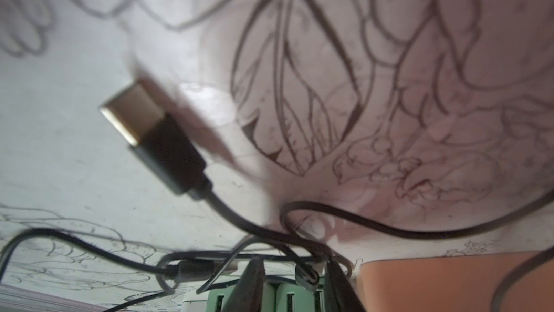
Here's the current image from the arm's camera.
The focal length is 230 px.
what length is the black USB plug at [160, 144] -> Roughly 3.0 cm at its longest.
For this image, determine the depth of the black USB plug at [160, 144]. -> 5.0 cm or so.
